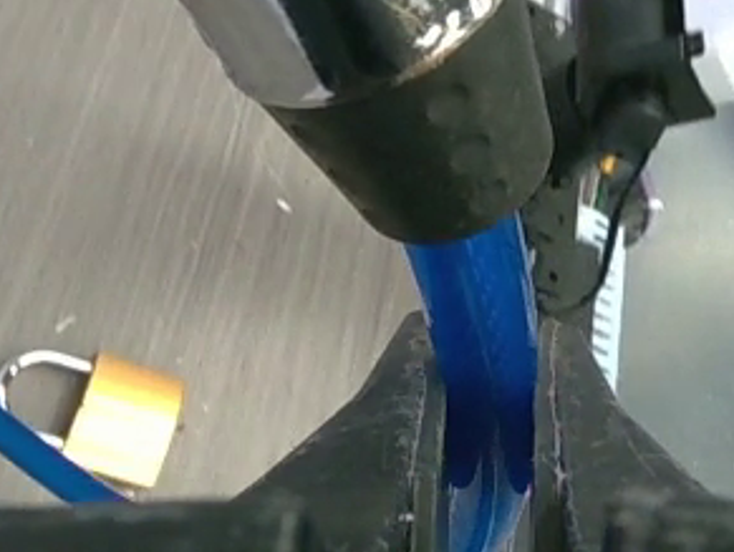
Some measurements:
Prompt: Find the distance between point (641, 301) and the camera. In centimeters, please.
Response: It's 62.5 cm away.

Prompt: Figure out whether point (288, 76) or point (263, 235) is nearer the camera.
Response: Point (288, 76), I think.

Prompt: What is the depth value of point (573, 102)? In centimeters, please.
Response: That's 54.2 cm.

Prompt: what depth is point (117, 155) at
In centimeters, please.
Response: Point (117, 155) sits about 47.4 cm away.

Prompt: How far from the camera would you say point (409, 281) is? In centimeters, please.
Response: Approximately 53.9 cm.

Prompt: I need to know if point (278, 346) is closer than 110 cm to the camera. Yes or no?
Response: Yes

